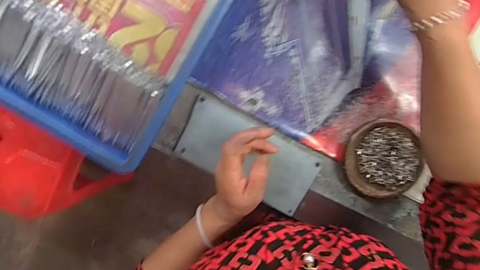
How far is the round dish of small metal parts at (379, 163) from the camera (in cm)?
45.1
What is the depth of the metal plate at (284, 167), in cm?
44.8
